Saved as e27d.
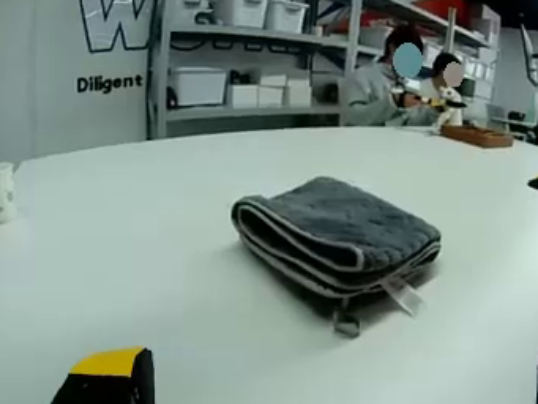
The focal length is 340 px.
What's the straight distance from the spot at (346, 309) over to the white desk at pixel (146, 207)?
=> It comes to 0.361 metres.
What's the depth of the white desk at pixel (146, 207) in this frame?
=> The white desk at pixel (146, 207) sits about 0.514 metres away.
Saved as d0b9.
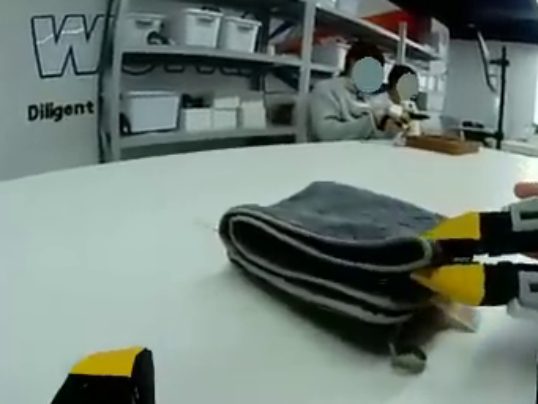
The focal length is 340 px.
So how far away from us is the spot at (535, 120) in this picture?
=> The spot at (535, 120) sits about 4.626 metres away.
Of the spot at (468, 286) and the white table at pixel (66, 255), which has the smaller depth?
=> I'd say the spot at (468, 286).
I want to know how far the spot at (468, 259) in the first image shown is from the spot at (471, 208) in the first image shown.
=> Best guess: 0.207 metres.
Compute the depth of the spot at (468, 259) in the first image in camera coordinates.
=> 0.370 metres from the camera.
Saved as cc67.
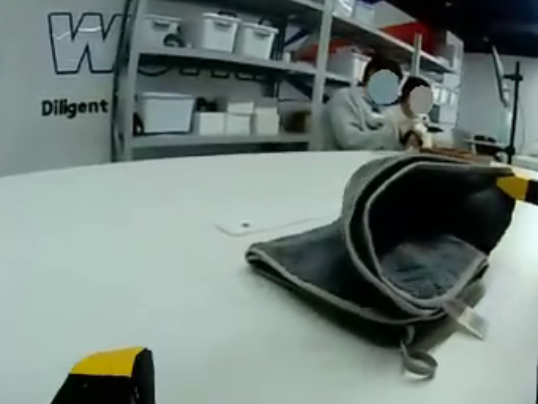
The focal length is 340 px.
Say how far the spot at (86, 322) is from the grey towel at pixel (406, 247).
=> Looks like 0.294 metres.
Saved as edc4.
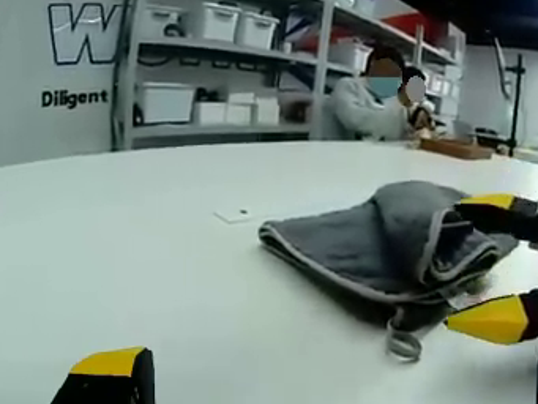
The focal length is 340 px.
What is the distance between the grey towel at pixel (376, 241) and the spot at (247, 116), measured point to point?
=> That's roughly 2.483 metres.
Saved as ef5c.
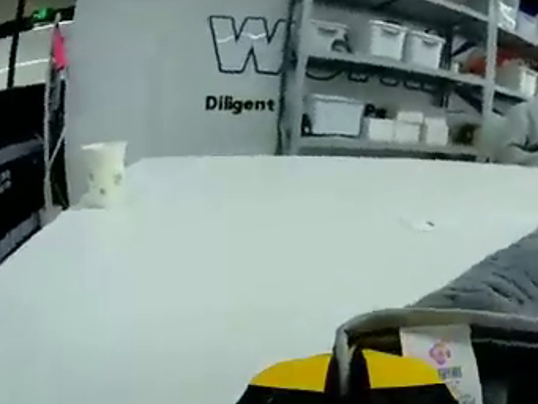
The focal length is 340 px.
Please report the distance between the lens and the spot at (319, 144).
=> I'd estimate 2.114 metres.
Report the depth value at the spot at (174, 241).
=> Looks like 0.329 metres.
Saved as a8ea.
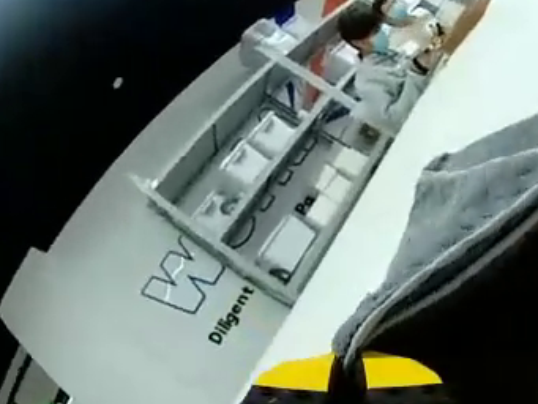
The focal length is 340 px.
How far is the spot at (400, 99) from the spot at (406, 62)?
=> About 0.198 metres apart.
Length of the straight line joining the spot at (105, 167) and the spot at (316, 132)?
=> About 2.035 metres apart.
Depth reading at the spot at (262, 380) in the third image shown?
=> I'd say 0.183 metres.
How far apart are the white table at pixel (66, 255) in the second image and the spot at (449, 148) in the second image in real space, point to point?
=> Just about 1.375 metres.
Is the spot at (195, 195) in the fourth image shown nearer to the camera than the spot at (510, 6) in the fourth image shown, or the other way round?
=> The spot at (195, 195) in the fourth image shown is nearer the lens.
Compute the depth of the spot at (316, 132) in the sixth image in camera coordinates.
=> Roughly 3.168 metres.
